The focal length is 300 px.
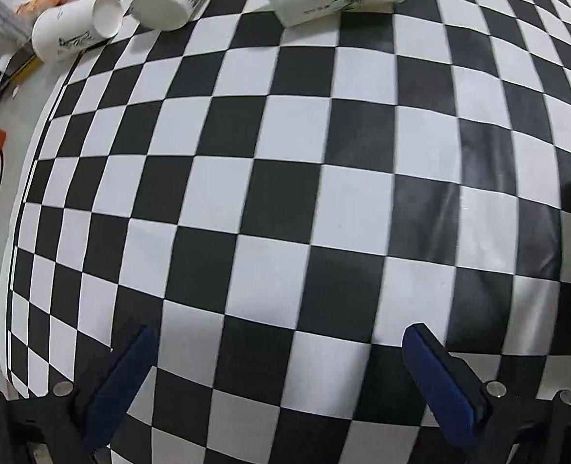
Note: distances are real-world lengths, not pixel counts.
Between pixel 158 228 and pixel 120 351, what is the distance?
10.4 centimetres

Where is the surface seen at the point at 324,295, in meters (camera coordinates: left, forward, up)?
(-0.020, 0.149, -0.032)

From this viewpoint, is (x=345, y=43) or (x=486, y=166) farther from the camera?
(x=345, y=43)

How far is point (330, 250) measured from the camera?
15.3 centimetres

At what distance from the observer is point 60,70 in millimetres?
242

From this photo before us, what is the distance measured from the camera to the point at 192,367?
155 mm

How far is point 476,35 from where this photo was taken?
0.156 metres

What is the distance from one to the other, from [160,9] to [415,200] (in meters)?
0.236

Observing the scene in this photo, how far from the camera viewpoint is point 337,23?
177 millimetres

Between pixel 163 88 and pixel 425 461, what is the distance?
0.304 meters

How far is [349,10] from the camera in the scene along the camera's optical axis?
173 mm

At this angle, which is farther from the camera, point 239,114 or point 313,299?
point 239,114

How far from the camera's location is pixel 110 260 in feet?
0.582

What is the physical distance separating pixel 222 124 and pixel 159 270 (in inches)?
3.89

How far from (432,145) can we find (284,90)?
96 millimetres

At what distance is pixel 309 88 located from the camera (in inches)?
6.73

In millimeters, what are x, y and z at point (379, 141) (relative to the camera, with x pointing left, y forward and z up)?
(-53, 157, 51)

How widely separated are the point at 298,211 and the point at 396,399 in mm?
114

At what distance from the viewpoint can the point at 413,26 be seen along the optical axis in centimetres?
16.6

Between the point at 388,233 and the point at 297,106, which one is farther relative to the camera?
the point at 297,106

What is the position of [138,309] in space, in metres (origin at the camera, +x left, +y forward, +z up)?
(0.092, 0.167, -0.049)
